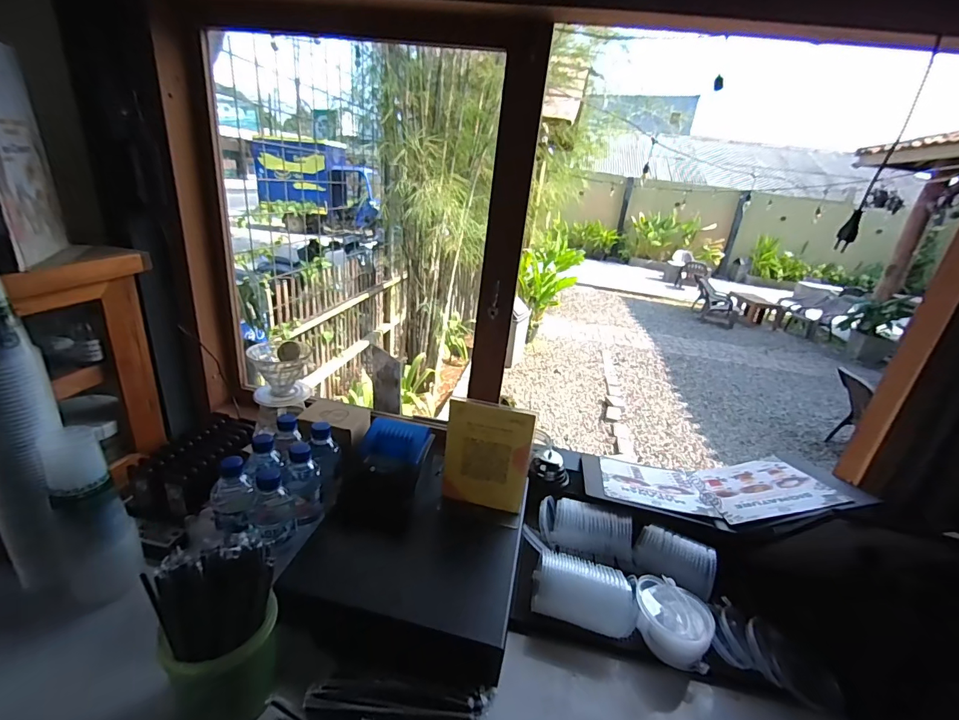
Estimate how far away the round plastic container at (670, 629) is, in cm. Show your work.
Edges: (672, 579), (672, 667)
Physical size ~ 13.3 cm
Size in pixels = 667 - 579 = 88 px
Focal length ~ 420 px
Distance from the camera = focal length * physical size / size in pixels = 420 * 13.3 / 88 = 63.5 cm
